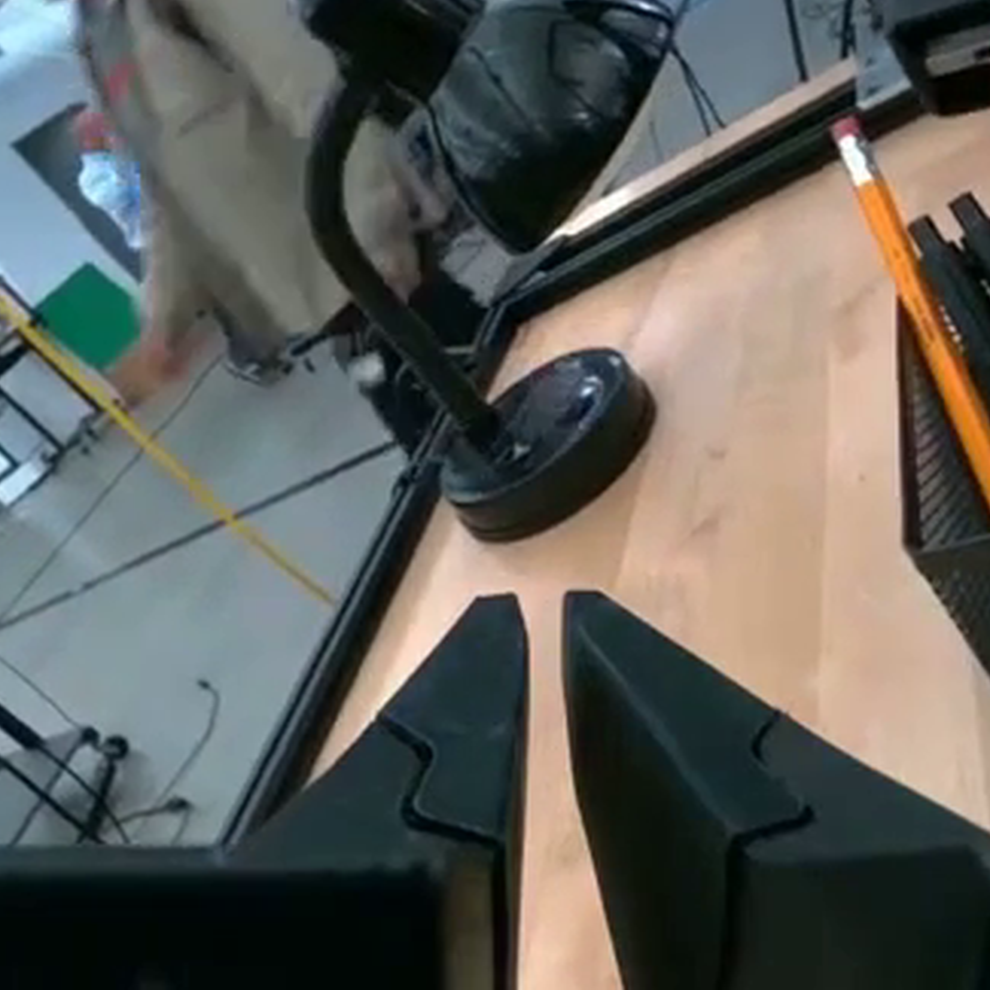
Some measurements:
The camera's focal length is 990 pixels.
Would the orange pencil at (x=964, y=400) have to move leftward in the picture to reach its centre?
yes
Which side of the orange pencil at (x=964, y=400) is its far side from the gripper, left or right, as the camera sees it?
right
